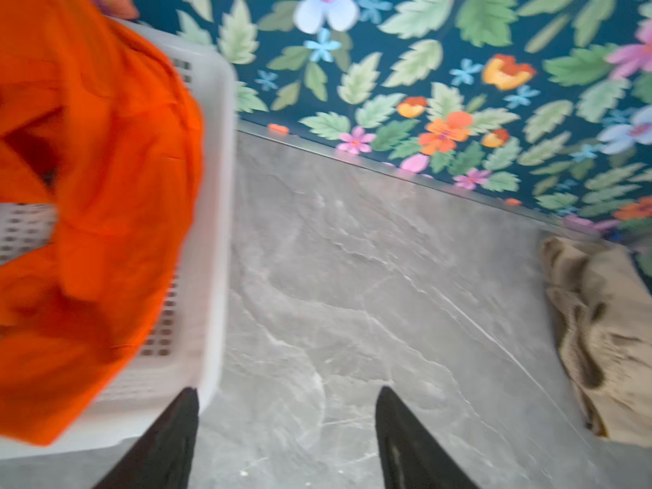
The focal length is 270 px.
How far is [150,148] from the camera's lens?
8.48 inches

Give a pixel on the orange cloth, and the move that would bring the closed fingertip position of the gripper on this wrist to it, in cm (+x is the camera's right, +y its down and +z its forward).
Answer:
(104, 169), offset (-17.7, -11.2, 12.0)

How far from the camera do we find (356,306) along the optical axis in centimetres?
38.0

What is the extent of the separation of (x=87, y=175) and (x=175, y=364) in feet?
0.605

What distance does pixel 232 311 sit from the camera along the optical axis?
31.1 cm

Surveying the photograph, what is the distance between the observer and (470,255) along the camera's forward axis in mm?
505

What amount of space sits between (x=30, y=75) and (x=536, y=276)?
2.392 feet

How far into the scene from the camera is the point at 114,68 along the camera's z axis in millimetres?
182

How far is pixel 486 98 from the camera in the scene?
418 mm

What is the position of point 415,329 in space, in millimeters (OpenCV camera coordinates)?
(124, 114, 407)

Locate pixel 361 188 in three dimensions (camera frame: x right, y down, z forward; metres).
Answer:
(0.054, -0.085, 0.457)

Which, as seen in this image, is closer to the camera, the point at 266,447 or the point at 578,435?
the point at 266,447

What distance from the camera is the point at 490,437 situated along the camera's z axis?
1.307 ft

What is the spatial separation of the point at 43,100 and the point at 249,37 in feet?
0.750

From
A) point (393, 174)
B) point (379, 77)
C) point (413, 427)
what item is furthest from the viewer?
point (393, 174)

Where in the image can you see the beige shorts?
[617,351]

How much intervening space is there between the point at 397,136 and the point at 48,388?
49.8 centimetres

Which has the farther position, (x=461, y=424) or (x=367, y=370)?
(x=461, y=424)

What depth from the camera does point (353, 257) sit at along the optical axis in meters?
0.405
